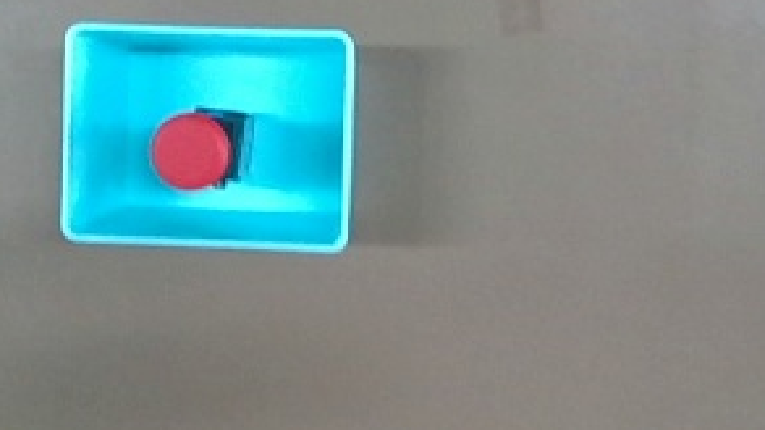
From this photo, how wide is the red button (cm)? Reply in plain English. The physical width of the red button comes out to 3.8 cm.
